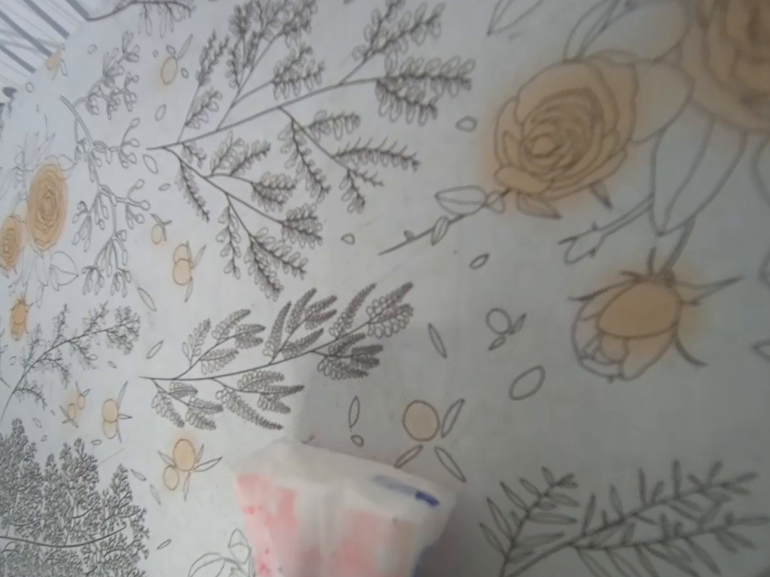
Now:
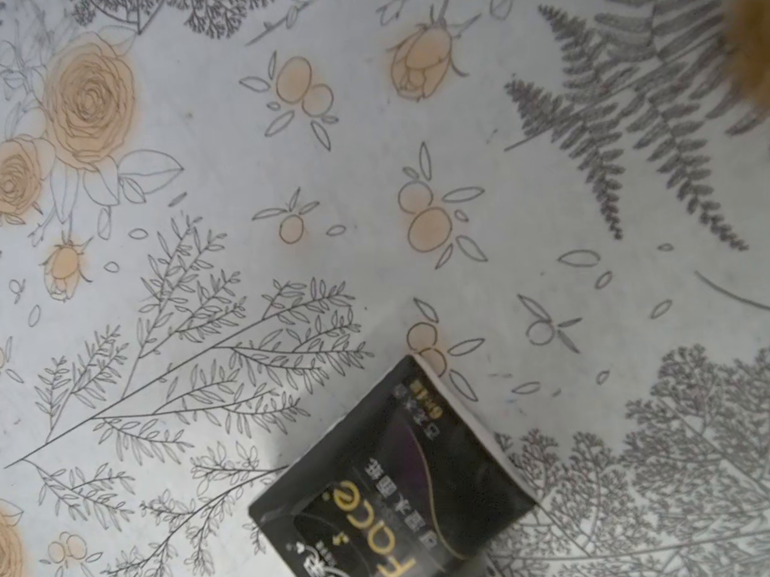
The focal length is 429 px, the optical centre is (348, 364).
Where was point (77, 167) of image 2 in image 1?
[746, 126]
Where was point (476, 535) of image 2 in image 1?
out of view
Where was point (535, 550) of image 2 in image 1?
out of view
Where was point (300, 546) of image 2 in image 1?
out of view
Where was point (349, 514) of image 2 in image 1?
out of view
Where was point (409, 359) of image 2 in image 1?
moved
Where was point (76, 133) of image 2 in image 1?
out of view
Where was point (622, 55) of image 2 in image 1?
out of view
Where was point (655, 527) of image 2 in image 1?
out of view
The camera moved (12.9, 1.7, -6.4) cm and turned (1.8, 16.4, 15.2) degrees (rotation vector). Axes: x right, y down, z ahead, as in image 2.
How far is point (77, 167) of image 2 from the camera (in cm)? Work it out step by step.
In image 1: (746, 126)
Lens distortion: small, but non-square pixels can throw off triangulation
Depth ≈ 15.3 cm
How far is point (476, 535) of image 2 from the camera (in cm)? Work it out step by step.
In image 1: out of view, so can't triangulate
Depth ≈ 10.6 cm
